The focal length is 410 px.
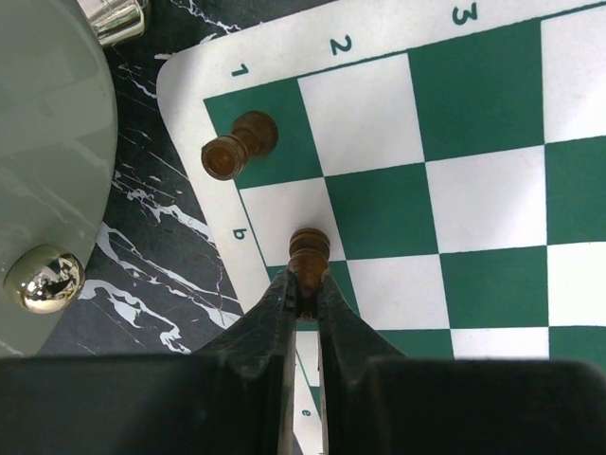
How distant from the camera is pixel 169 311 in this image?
0.217 m

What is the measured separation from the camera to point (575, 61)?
0.113 m

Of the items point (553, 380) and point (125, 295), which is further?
point (125, 295)

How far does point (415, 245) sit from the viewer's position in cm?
15.6

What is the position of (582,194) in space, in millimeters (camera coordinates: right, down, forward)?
(91, -11, 129)

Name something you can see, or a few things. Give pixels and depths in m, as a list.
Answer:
- chessboard (489, 190): 0.138 m

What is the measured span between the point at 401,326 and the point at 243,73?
0.394 feet

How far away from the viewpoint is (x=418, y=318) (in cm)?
17.1

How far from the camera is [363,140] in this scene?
142mm

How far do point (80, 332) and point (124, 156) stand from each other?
5.22 inches

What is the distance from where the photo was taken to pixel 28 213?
11.9 cm

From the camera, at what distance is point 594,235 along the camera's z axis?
13.4 cm

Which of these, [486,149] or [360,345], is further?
[486,149]

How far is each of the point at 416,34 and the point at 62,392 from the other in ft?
0.415

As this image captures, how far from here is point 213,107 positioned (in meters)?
0.153

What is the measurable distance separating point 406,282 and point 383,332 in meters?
0.030

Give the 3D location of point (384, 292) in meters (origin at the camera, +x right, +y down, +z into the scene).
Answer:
(0.034, 0.027, 0.170)

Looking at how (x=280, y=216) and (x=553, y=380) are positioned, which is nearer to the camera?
(x=553, y=380)
